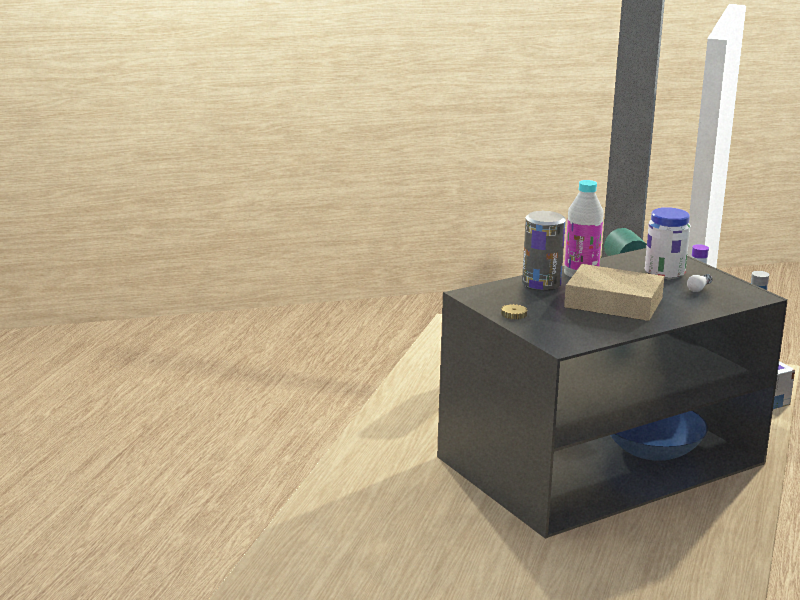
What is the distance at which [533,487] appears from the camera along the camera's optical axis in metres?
2.192

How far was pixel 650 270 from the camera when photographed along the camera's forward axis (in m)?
2.395

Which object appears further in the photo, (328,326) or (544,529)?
(328,326)

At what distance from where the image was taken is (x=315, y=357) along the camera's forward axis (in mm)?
4491

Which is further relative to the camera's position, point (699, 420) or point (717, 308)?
point (699, 420)

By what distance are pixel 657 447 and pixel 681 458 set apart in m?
0.095

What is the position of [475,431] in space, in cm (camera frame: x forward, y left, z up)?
(230.8, -12.5, -21.7)

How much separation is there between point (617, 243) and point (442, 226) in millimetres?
2324

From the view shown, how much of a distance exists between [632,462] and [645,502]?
134 millimetres

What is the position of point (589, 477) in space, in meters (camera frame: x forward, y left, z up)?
(2.364, -0.321, -0.301)

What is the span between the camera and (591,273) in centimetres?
229.7

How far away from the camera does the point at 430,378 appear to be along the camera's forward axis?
2.727 meters

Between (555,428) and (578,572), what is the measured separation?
0.718 ft

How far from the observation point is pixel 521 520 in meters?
2.239

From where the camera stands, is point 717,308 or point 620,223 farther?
point 620,223

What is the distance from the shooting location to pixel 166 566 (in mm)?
3353

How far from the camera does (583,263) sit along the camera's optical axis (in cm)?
237.4
